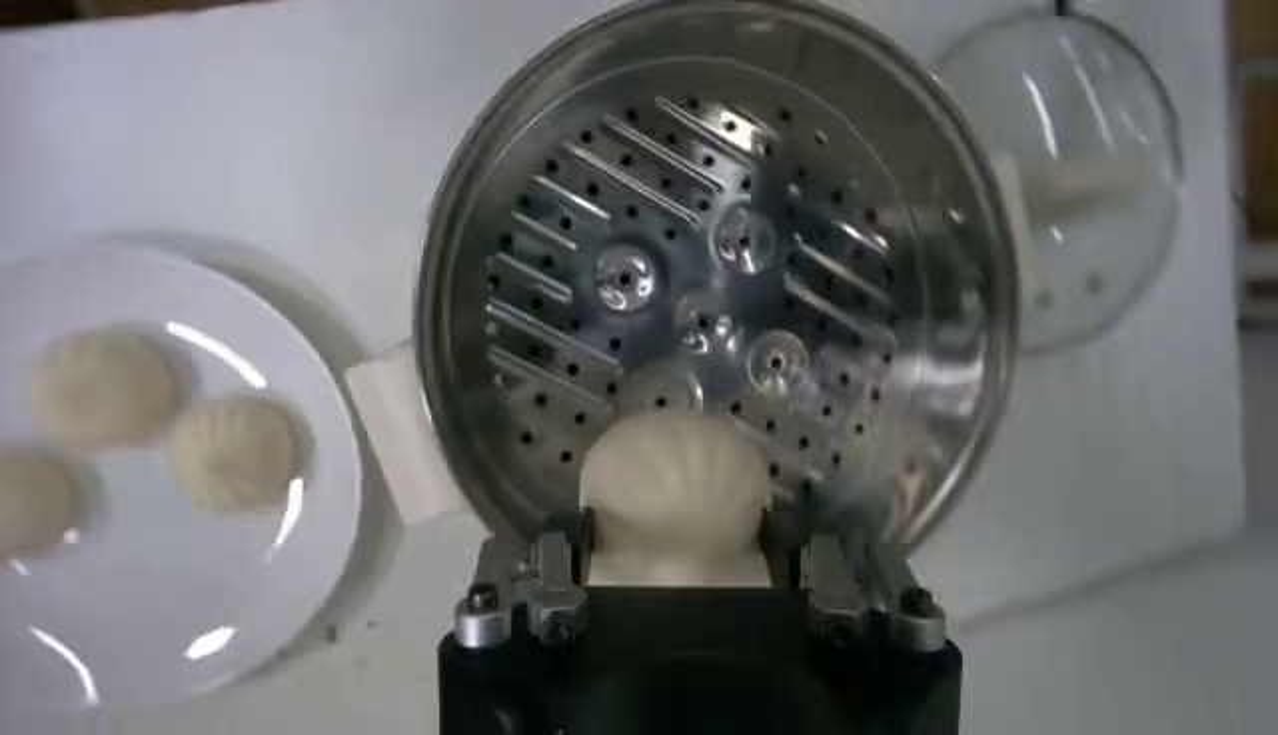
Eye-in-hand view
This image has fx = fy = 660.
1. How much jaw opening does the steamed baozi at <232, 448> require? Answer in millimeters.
91 mm
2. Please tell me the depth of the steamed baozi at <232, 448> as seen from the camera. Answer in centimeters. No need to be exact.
46 cm
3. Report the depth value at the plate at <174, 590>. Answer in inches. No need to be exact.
18 in
